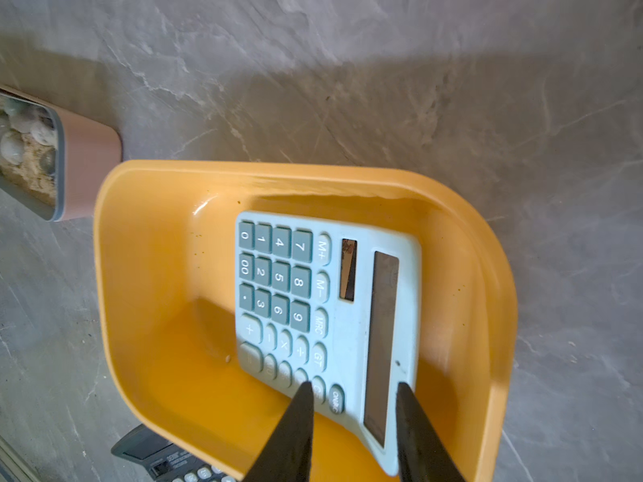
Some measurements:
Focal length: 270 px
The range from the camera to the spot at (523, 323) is 141mm.
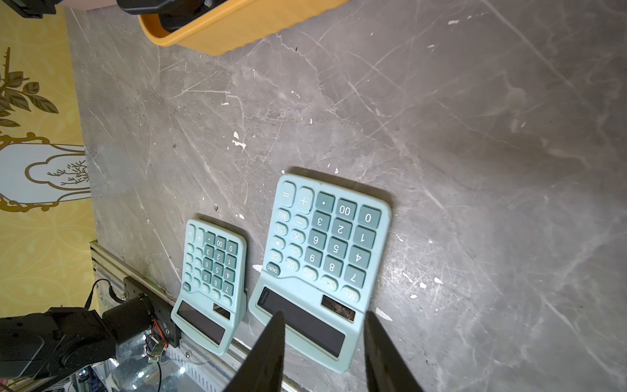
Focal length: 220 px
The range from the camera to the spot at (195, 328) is 308mm.
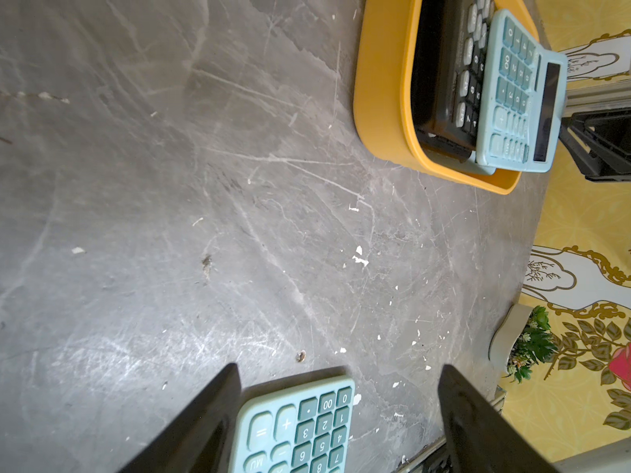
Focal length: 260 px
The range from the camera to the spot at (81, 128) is 130mm.
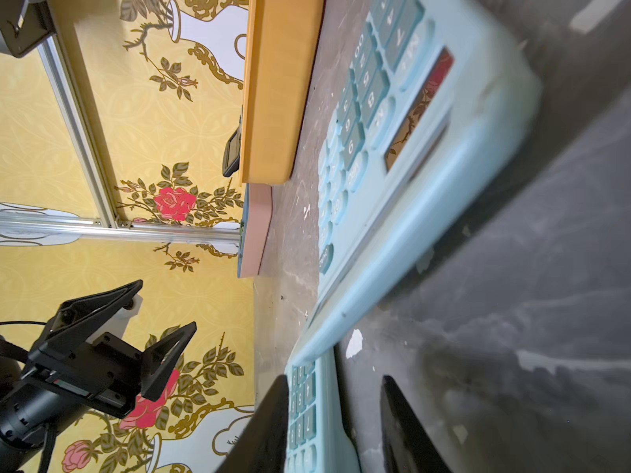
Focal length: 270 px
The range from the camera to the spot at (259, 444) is 65mm.
